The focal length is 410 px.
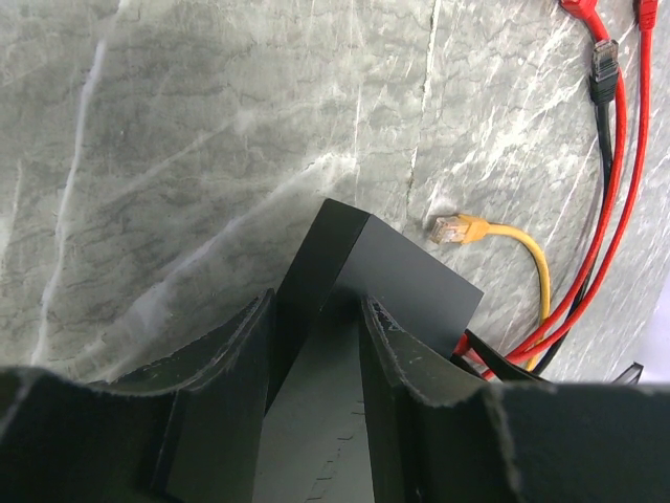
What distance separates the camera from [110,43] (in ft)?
0.33

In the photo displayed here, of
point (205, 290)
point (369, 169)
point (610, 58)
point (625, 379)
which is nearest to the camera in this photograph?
point (205, 290)

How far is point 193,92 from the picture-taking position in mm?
116

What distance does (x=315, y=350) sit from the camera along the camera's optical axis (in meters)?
0.14

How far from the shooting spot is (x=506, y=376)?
20.4cm

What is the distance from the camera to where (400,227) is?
0.19 metres

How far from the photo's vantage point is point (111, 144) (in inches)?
4.22

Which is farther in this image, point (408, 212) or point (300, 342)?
point (408, 212)

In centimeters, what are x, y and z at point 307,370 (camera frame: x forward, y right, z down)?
(14.3, -0.9, 4.1)

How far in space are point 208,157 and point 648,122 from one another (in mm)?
387

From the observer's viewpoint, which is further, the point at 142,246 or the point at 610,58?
the point at 610,58

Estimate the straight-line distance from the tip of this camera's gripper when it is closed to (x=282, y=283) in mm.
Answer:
17

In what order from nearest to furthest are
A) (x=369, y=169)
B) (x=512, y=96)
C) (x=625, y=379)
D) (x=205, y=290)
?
1. (x=205, y=290)
2. (x=369, y=169)
3. (x=512, y=96)
4. (x=625, y=379)

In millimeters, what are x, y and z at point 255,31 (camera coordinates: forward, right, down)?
(121, -23, -66)

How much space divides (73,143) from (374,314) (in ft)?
0.30

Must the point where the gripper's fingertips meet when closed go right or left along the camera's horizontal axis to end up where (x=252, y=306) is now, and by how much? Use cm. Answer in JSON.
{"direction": "left", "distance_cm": 1.9}

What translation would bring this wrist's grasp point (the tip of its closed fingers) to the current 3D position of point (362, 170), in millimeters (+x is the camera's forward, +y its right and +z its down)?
(15, 18, -51)

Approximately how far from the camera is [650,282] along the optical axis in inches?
21.30

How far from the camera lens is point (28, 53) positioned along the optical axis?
0.301 feet

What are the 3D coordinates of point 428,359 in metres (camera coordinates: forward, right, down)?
(0.087, 0.020, 0.022)

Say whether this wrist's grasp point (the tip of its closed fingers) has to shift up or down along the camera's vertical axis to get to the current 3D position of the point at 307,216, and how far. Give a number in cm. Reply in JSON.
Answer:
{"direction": "up", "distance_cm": 3.2}

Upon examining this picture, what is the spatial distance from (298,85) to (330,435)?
0.13m

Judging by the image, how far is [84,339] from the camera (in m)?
0.12

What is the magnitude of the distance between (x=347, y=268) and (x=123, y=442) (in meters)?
0.10

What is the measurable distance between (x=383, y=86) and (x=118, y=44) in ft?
0.30

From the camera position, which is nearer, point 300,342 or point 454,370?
point 454,370

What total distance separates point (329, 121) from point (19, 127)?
9.1 centimetres
